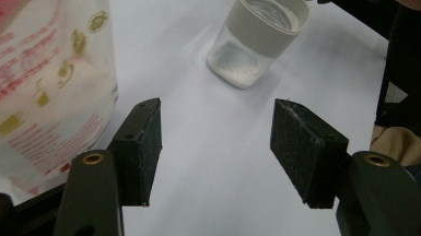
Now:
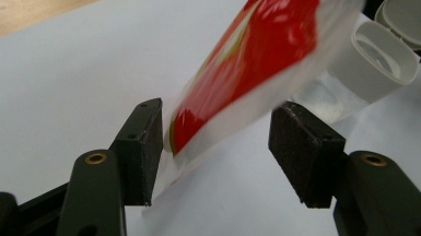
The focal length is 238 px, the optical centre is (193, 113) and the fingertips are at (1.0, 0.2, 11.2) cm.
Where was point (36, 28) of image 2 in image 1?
out of view
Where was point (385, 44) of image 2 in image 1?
out of view
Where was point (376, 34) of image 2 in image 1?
out of view
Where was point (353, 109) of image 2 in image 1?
[265, 66]
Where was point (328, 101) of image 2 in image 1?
[250, 63]
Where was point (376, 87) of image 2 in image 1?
[276, 44]
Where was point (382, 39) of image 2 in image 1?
out of view
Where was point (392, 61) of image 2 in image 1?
[290, 13]
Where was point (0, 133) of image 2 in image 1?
out of view
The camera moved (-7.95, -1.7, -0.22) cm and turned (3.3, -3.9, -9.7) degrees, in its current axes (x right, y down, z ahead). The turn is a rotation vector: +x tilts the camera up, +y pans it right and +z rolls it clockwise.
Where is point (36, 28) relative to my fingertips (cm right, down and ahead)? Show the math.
Match in image 1: out of view, so can't triangulate
Estimated depth ~ 25.2 cm
Right of the camera ~ -16.8 cm
Down from the camera ~ -9.1 cm
From the fingertips = (right, down, depth) - fingertips = (-16.8, -9.1, 25.2) - (1.0, 0.2, 11.2) = (-17.8, -9.3, 14.0) cm
Between the fingers? no
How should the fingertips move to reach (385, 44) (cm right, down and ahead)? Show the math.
Match in image 1: out of view, so can't triangulate
Estimated depth ~ 26.5 cm
Right of the camera ~ 21.6 cm
Down from the camera ~ -7.8 cm
From the fingertips = (right, down, depth) - fingertips = (21.6, -7.8, 26.5) - (1.0, 0.2, 11.2) = (20.6, -8.0, 15.3) cm
Between the fingers? no
